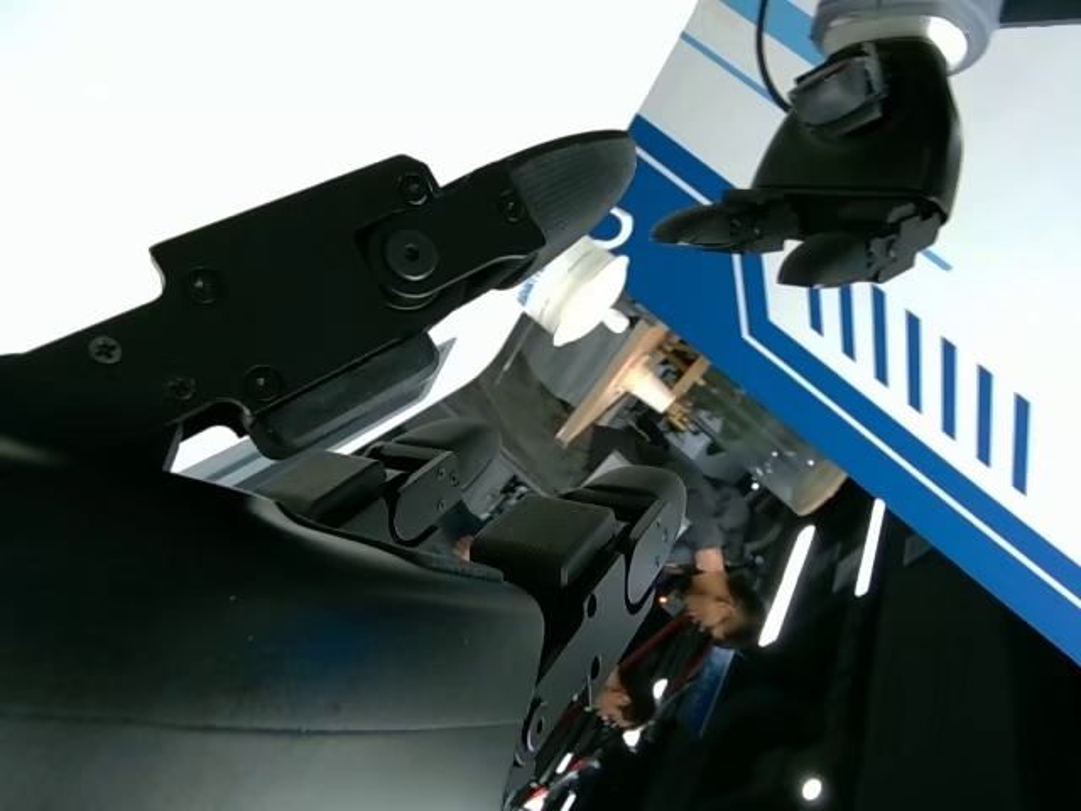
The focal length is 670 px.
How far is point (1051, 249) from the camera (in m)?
0.875
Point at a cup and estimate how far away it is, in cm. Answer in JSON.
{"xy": [592, 291], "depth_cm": 53.7}
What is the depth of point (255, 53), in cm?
27.9
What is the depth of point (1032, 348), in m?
0.944
